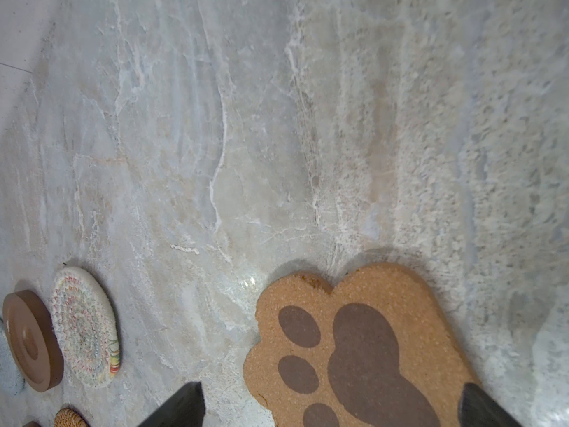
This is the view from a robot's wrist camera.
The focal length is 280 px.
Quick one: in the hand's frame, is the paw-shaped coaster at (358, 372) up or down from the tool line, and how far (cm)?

Down 2.4 cm.

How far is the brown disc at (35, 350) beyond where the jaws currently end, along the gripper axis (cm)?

17.3 cm.

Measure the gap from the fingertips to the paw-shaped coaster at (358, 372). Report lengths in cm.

4.2 cm.

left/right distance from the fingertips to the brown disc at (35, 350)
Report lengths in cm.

Left 32.7 cm.

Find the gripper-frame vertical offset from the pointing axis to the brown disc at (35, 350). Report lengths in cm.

Down 15.7 cm.

